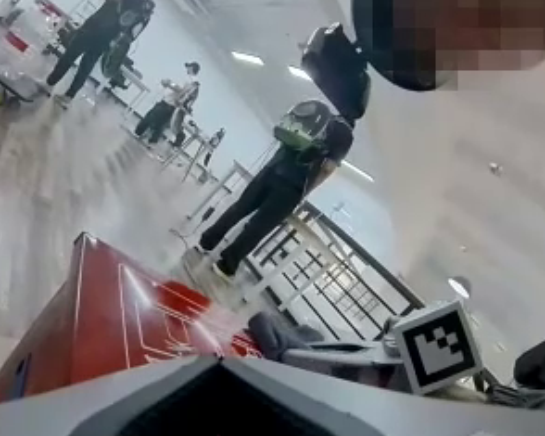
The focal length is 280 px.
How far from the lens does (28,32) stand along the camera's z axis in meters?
1.077

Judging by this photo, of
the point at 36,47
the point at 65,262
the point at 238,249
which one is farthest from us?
the point at 238,249

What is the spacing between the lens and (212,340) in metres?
0.234

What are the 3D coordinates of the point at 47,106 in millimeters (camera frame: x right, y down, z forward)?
(-1897, -997, 1837)

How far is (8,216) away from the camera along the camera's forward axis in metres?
0.734

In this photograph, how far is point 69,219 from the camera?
105.8cm

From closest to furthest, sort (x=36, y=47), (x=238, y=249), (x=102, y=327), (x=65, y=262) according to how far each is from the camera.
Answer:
(x=102, y=327) < (x=65, y=262) < (x=36, y=47) < (x=238, y=249)

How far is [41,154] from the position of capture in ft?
4.040

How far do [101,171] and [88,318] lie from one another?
2.063 meters

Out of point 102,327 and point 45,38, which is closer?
point 102,327

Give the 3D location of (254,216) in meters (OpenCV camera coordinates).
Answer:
(-0.136, -0.015, 2.205)

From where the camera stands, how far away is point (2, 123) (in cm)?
108.2

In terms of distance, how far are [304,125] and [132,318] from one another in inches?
76.38

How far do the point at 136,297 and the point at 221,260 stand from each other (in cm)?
202.6

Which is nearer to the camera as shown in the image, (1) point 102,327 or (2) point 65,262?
(1) point 102,327

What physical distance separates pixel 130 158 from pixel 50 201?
1878mm

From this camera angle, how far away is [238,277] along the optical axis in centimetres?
254.4

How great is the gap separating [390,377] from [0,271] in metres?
0.950

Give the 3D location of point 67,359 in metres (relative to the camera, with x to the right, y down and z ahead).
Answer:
(-0.101, 0.073, 0.108)

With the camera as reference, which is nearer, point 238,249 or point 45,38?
point 45,38

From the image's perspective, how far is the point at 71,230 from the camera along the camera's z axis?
101.4cm

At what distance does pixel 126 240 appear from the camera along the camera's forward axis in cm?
137.9

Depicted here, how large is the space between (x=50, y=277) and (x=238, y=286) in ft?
5.648
